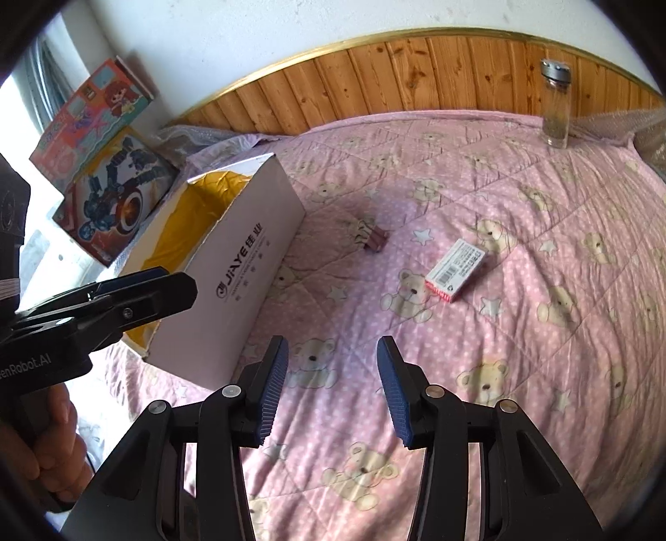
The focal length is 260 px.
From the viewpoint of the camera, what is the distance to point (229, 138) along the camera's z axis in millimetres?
714

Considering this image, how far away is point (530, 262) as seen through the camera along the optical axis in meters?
0.223

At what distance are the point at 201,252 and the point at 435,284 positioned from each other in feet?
0.779

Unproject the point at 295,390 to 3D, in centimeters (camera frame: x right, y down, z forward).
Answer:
(-3.5, 11.8, 24.4)

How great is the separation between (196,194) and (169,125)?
0.644 m

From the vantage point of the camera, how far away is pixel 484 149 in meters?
0.369

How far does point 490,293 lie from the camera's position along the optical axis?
230 millimetres

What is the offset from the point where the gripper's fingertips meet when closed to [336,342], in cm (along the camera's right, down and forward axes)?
(0.6, 3.3, 13.3)

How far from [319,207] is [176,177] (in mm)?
715

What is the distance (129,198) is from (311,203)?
720 millimetres

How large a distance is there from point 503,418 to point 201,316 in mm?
257

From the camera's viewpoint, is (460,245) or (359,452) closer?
(359,452)

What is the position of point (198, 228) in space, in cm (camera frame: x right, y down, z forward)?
(-26.2, -9.5, 46.0)

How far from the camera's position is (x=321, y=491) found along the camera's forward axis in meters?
0.173

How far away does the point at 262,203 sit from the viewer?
1.009ft

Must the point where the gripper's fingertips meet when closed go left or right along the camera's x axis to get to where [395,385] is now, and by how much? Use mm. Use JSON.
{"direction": "right", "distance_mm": 23}

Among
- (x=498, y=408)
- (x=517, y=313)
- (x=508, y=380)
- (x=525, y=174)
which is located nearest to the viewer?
(x=498, y=408)

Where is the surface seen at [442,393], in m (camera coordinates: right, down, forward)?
(0.038, 0.040, 0.074)

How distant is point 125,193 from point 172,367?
805mm

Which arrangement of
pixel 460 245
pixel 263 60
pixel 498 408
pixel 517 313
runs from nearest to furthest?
pixel 498 408, pixel 517 313, pixel 460 245, pixel 263 60

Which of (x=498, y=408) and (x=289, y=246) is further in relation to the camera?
(x=289, y=246)

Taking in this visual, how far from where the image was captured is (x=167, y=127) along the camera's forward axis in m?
0.682

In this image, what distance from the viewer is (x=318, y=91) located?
540 mm

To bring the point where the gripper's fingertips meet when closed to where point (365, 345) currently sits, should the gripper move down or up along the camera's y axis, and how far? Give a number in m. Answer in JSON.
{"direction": "down", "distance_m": 0.033}

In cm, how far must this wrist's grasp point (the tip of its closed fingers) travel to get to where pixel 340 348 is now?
13.4

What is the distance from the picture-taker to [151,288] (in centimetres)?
9.6

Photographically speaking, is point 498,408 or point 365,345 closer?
point 498,408
